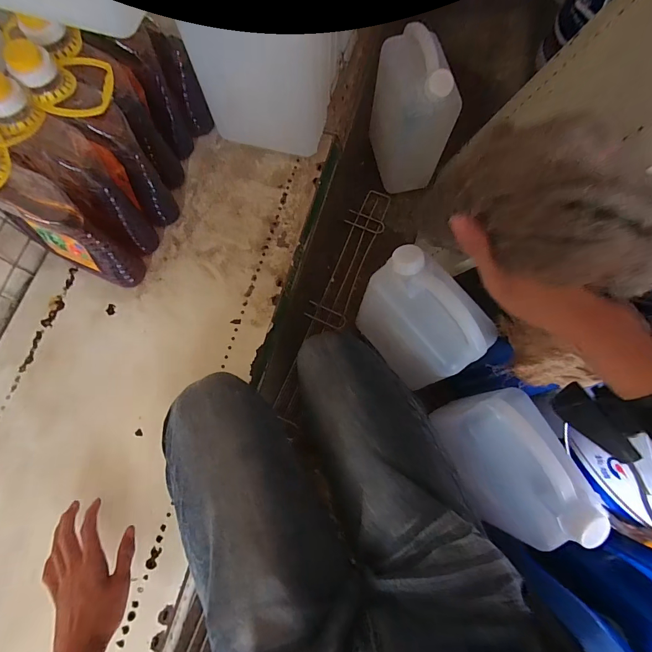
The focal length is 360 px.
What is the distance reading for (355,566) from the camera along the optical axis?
39.6cm

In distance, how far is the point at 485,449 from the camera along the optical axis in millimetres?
490

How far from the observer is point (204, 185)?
0.683 metres

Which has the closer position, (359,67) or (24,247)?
(24,247)

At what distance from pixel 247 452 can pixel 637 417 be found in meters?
0.360

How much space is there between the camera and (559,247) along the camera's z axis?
0.847ft

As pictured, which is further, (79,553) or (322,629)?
(79,553)

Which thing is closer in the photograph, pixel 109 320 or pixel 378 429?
pixel 378 429

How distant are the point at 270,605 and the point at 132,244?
1.744 ft

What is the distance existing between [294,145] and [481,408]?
548 mm

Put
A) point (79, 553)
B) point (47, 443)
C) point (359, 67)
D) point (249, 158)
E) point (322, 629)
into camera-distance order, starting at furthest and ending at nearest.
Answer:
point (359, 67) → point (249, 158) → point (47, 443) → point (79, 553) → point (322, 629)

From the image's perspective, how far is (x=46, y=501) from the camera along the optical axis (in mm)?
512

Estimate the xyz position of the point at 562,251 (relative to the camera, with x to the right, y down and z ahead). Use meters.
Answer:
(0.171, -0.054, 0.259)

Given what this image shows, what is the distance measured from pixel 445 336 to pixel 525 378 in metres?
0.115

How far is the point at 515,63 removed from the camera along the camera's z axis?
3.158 ft

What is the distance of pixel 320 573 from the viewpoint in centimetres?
39.2

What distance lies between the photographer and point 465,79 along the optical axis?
99.3 cm

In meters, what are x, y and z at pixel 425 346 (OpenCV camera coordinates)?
(0.149, 0.030, 0.538)

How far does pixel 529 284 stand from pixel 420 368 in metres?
0.334

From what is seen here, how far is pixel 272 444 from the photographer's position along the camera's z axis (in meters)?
0.423

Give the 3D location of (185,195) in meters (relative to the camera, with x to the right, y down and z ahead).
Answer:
(-0.265, -0.246, 0.675)

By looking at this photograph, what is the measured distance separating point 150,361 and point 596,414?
58.4cm

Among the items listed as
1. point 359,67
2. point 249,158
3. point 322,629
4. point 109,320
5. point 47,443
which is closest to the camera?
point 322,629
